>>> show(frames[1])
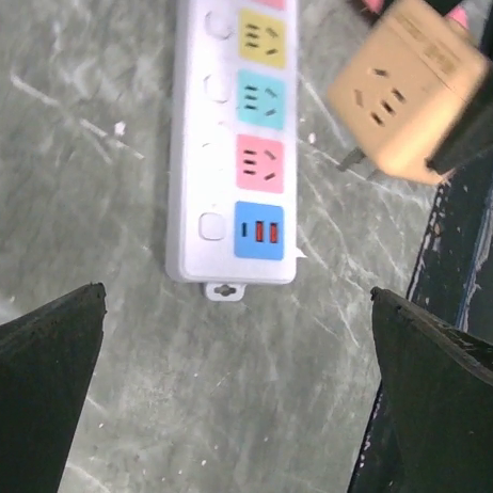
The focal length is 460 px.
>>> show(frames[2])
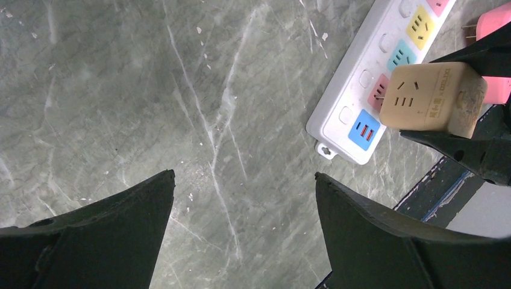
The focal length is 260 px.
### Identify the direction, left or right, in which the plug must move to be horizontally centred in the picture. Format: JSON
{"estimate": "left"}

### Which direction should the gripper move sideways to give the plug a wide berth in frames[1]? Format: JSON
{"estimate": "left"}

